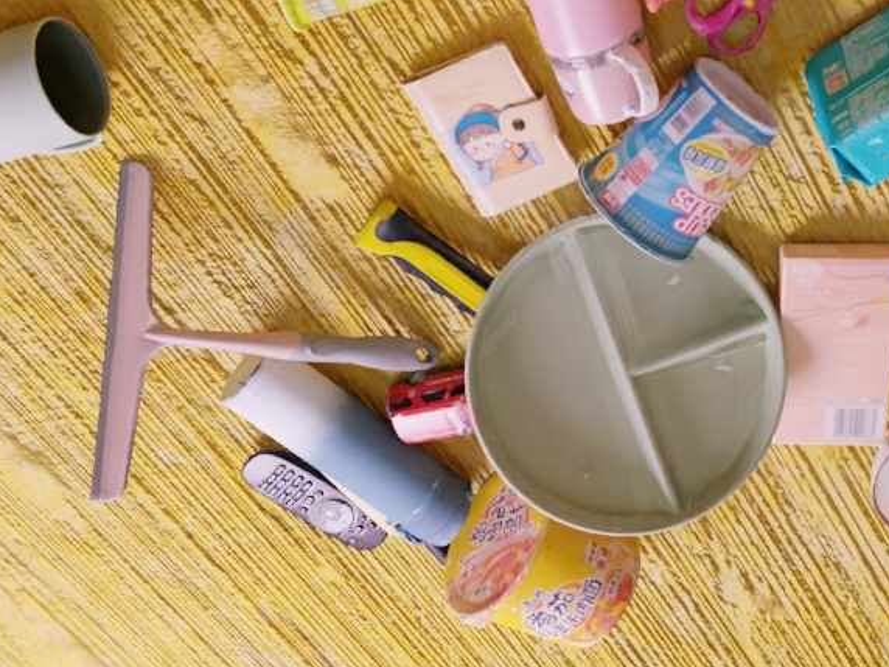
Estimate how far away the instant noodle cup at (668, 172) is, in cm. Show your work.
Edge pixels: (616, 231), (757, 92)
Real span across the view ≈ 12.9 cm
Span in pixels = sqrt((757 - 616)^2 + (231 - 92)^2) = 198 px
Focal length ≈ 1430 px
Depth = focal length * real span / span in pixels = 1430 * 12.9 / 198 = 93.2 cm
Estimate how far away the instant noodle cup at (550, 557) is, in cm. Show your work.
Edge pixels: (455, 537), (622, 616)
Real span across the view ≈ 14.9 cm
Span in pixels = sqrt((622 - 455)^2 + (616 - 537)^2) = 185 px
Depth = focal length * real span / span in pixels = 1430 * 14.9 / 185 = 115.2 cm
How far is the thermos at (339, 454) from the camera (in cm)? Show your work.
Edge pixels: (239, 365), (459, 529)
Real span across the view ≈ 21.7 cm
Span in pixels = sqrt((459 - 239)^2 + (529 - 365)^2) = 274 px
Depth = focal length * real span / span in pixels = 1430 * 21.7 / 274 = 113.3 cm
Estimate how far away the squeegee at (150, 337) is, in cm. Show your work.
Edge pixels: (103, 352), (439, 352)
Real span across the view ≈ 24.7 cm
Span in pixels = 439 - 103 = 336 px
Depth = focal length * real span / span in pixels = 1430 * 24.7 / 336 = 105.1 cm
